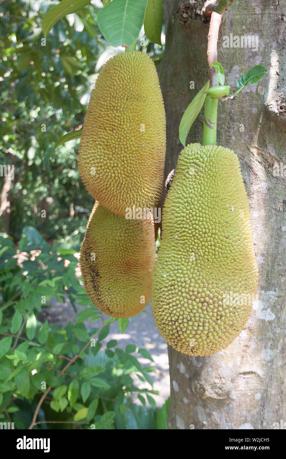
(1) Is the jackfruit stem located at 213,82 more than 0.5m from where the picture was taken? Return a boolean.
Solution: True
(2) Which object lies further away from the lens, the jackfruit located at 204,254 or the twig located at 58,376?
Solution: I'd go with the twig.
